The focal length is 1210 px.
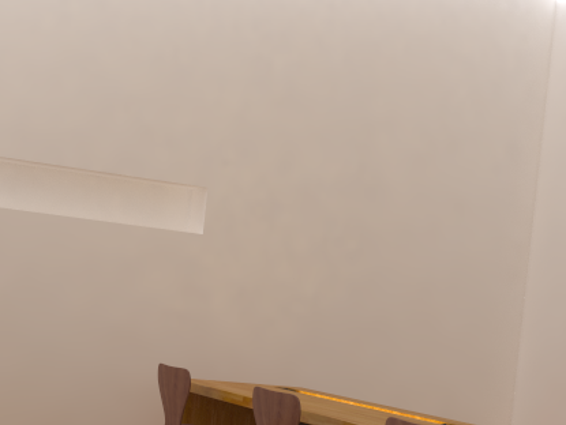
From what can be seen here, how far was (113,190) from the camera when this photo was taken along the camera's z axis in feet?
22.0

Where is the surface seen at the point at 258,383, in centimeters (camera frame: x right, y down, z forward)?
(-14, 97, 682)

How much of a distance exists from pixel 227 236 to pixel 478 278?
1.72 metres

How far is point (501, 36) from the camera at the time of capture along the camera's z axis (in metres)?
7.65

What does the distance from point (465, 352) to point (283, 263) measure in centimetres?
138

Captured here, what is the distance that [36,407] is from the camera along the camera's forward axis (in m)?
6.22

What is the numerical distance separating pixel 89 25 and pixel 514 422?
3.57m

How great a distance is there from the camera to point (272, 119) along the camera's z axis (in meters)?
6.91

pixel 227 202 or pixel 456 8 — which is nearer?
pixel 227 202

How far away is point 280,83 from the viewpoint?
6940 mm

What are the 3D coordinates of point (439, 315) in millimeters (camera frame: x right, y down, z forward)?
(947, 628, 7397)

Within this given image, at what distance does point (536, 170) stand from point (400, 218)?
1.04m

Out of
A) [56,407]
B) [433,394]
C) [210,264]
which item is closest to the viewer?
[56,407]

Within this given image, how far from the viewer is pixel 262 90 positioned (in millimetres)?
6887

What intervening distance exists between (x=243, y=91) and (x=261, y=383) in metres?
1.64

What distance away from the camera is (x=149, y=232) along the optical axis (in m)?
6.55

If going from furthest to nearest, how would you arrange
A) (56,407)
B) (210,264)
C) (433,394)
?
1. (433,394)
2. (210,264)
3. (56,407)

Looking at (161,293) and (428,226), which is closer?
(161,293)

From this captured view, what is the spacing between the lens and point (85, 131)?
21.0 ft

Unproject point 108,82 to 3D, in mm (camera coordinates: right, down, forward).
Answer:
(-930, -690, 6463)

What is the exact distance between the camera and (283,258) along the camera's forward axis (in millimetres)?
6917

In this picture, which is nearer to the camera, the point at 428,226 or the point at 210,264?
the point at 210,264

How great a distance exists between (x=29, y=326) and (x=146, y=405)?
796 mm
